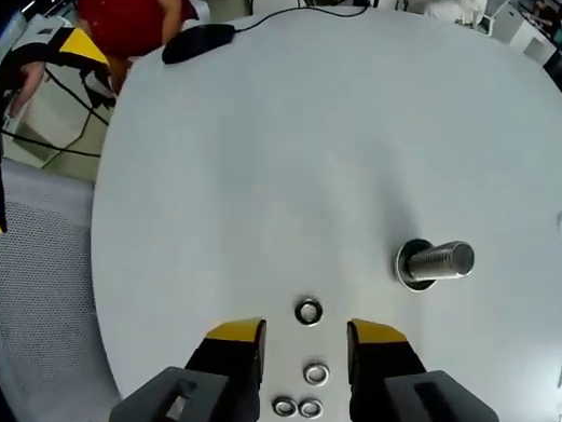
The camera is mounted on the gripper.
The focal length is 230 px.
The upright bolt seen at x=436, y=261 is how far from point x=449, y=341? 97 mm
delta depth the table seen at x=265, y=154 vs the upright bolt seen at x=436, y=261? 90 mm
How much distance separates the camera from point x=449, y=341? 124 mm
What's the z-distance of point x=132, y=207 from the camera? 193 mm
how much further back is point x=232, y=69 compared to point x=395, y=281 86 mm
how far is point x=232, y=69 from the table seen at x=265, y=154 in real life 138 mm
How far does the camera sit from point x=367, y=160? 178 mm
